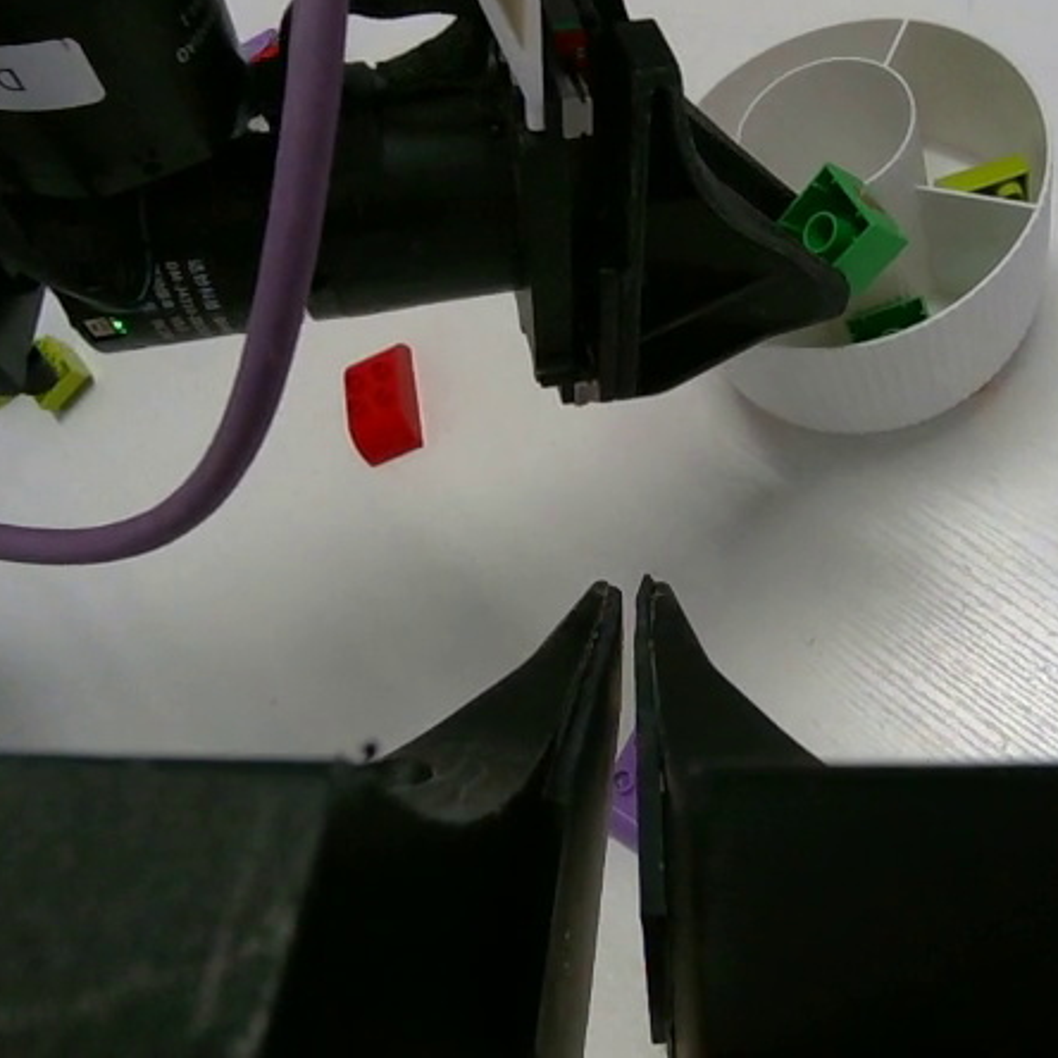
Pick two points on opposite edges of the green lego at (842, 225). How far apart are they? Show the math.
Real size ≈ 3.5 cm
Edges: (805, 189), (884, 265)
Size in the image = √((884 - 805)² + (265 - 189)²) = 110 px
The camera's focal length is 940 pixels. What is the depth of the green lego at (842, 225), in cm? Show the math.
Depth = focal length · real size / size in the image = 940 · 3.5 / 110 = 29.9 cm
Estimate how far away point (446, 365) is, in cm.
49.8
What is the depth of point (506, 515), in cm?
45.1
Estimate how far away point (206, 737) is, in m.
0.464
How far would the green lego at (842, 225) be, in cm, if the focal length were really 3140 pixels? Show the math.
Depth = focal length · real size / size in the image = 3140 · 3.5 / 110 = 99.9 cm
